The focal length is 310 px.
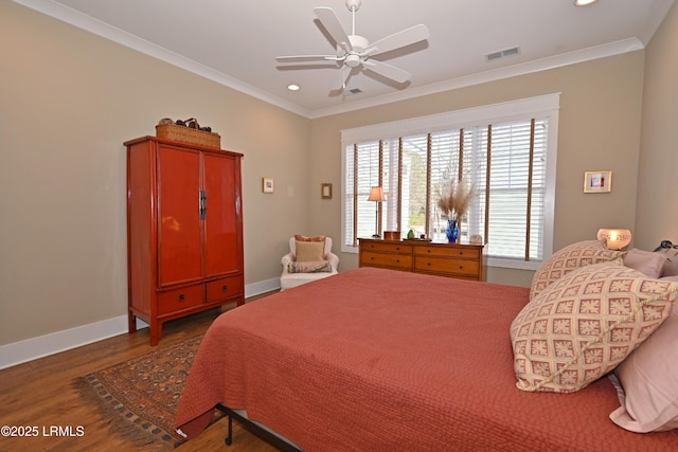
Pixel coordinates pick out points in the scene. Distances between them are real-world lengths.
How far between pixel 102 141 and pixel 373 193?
118 inches

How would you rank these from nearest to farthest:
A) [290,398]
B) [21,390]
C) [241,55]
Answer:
[290,398], [21,390], [241,55]

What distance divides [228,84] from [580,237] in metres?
4.48

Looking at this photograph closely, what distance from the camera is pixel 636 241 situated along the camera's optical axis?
2977 millimetres

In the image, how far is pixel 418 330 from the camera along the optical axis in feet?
4.59

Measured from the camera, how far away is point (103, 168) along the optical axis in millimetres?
2904

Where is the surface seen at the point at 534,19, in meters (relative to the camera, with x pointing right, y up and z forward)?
(1.69, 1.78, 2.68)

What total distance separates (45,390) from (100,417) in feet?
2.08

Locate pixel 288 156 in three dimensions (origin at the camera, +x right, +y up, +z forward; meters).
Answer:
(-0.80, 1.11, 4.89)

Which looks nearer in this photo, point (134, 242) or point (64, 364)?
point (64, 364)

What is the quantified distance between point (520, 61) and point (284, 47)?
2.58 m

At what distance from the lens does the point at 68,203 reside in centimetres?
270

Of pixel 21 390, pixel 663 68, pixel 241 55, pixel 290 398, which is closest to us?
pixel 290 398

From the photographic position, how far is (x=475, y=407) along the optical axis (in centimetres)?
87

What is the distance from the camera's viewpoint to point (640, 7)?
2.50 m

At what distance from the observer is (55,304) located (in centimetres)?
266

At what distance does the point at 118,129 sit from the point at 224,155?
977mm

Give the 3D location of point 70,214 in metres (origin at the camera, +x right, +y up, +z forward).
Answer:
(-2.35, 0.10, 2.71)

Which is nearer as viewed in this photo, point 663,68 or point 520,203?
point 663,68

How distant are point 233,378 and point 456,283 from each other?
1.62 m

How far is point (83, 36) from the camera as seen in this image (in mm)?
2738

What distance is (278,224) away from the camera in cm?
475

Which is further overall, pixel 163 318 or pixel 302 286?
pixel 163 318
